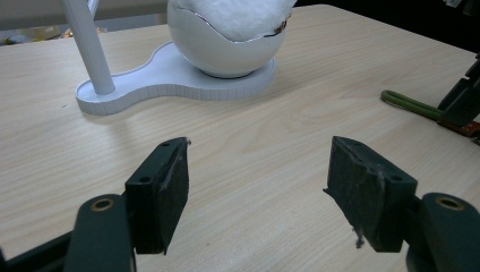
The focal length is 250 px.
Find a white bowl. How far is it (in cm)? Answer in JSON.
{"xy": [226, 59], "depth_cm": 25.4}
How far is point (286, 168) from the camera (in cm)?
21.4
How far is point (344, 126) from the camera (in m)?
0.265
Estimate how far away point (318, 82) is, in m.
0.334
